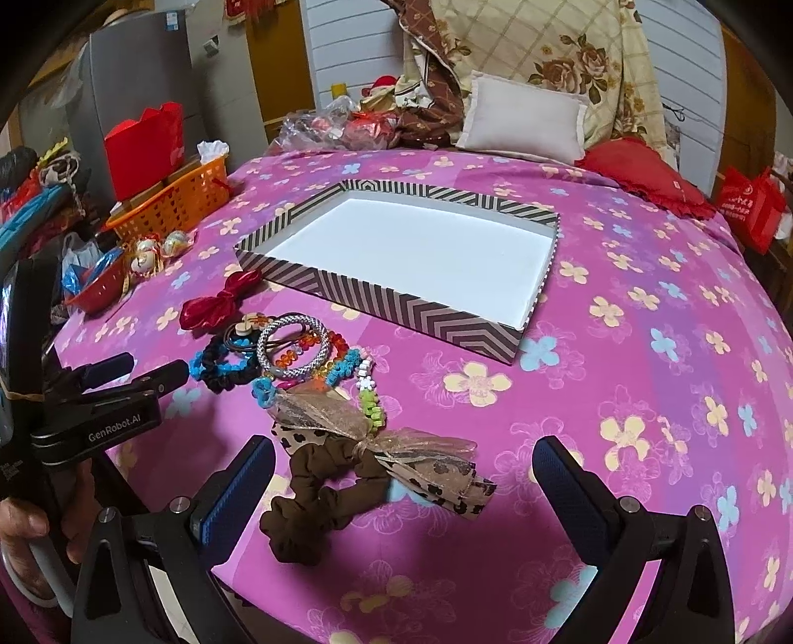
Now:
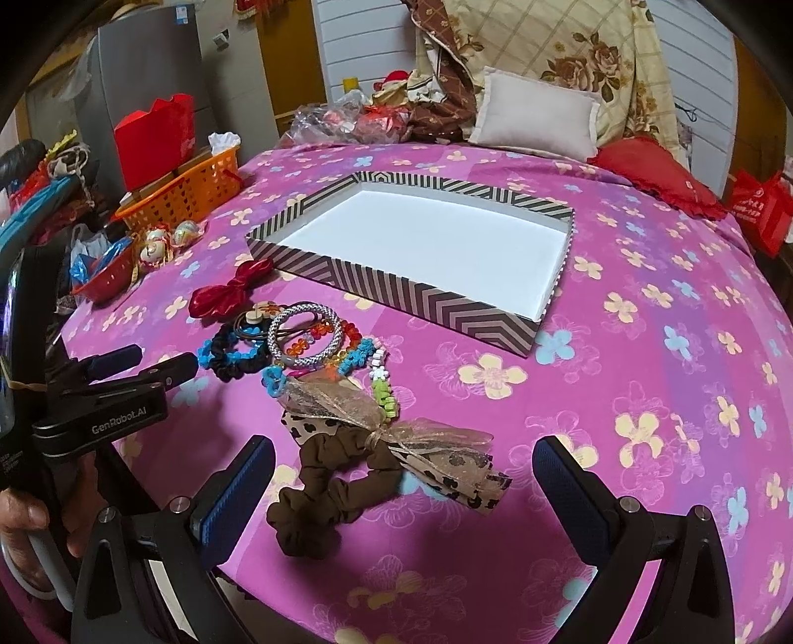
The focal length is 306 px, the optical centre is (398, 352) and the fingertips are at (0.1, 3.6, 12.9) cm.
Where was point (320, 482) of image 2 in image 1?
[311, 491]
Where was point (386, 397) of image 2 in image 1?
[373, 406]
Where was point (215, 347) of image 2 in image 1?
[206, 358]
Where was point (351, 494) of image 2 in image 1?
[340, 501]
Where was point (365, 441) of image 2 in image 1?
[352, 451]
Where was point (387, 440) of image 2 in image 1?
[373, 450]
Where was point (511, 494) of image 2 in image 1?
[496, 500]
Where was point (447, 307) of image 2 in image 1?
[432, 317]
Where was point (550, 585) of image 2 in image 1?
[538, 587]
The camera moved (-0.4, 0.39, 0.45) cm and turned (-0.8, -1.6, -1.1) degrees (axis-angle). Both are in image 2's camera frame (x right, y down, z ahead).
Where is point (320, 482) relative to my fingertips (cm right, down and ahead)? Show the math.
Same point in image 1: (311, 491)
Lens distortion: too large to triangulate
Estimated depth ~ 15.4 cm
Right of the camera ~ -4.3 cm
Down from the camera ~ 7.2 cm
From the fingertips = (right, down, depth) - fingertips = (-4.3, 7.2, 15.4) - (0.1, 3.6, 12.9) = (-4.4, 3.6, 2.5) cm
Between the fingers? no
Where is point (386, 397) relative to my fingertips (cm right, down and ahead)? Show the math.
Same point in image 1: (373, 406)
Lens distortion: small
With the camera's turn undone = (373, 406) rotated by (0.8, 1.6, 1.1) degrees = (381, 401)
Disparity in x = 381 - 386 = -5 px, too small to triangulate
Estimated depth ~ 18.7 cm
Right of the camera = (x - centre x) * depth / focal length = (386 - 398) * 18.7 / 306 = -0.7 cm
Down from the camera = (y - centre y) * depth / focal length = (397 - 352) * 18.7 / 306 = 2.8 cm
From the fingertips = (right, down, depth) - fingertips = (-0.7, 2.8, 18.7) - (0.1, 3.6, 12.9) = (-0.8, -0.8, 5.8) cm
Between the fingers? no
